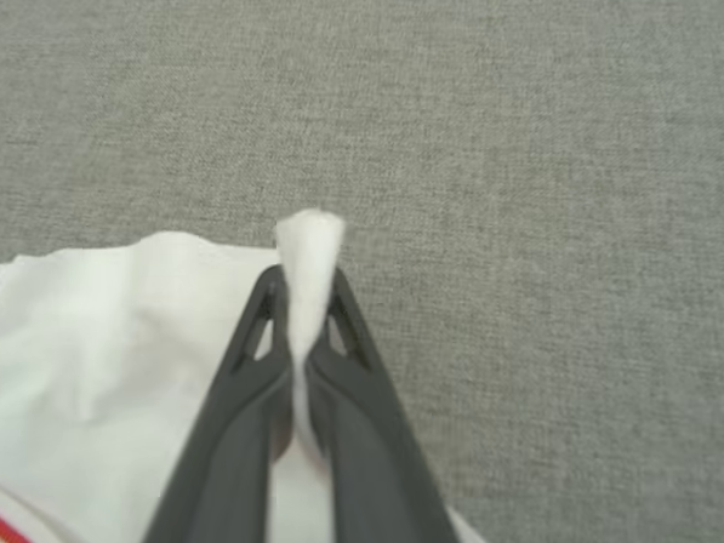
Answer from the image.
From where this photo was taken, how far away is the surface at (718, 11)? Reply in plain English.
The depth of the surface at (718, 11) is 18.9 cm.
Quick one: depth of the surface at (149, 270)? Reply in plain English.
From the viewpoint of this photo, the surface at (149, 270) is 13.9 cm away.
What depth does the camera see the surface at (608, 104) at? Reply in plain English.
Seen from the camera, the surface at (608, 104) lies at a depth of 17.3 cm.
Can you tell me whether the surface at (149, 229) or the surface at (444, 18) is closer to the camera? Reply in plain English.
For the surface at (149, 229) versus the surface at (444, 18), closer to the camera is the surface at (149, 229).
